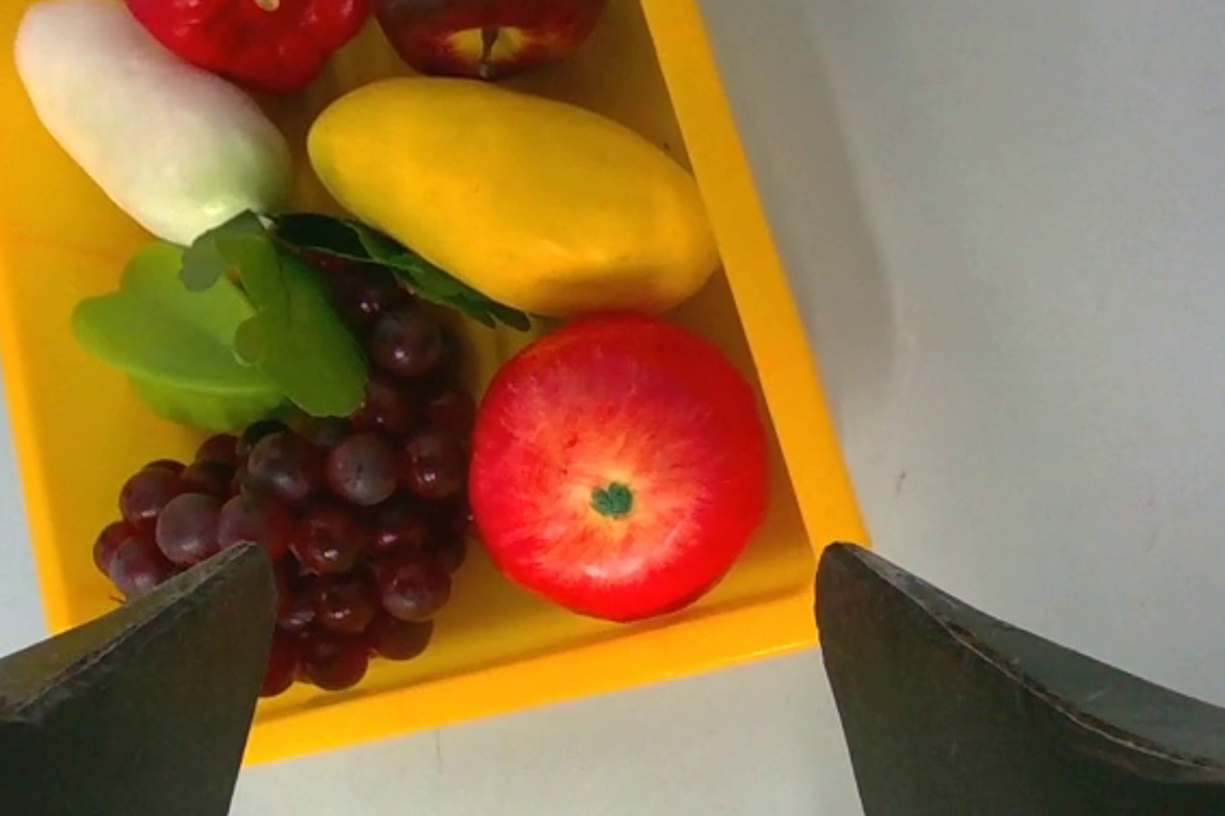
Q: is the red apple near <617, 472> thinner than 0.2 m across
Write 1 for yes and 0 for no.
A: 1
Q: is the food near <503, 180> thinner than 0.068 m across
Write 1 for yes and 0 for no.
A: 1
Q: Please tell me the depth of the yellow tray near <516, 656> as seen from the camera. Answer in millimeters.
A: The yellow tray near <516, 656> sits about 241 mm away.
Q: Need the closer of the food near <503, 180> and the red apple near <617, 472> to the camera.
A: That would be the red apple.
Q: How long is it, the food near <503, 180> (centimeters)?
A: Approximately 11.7 cm.
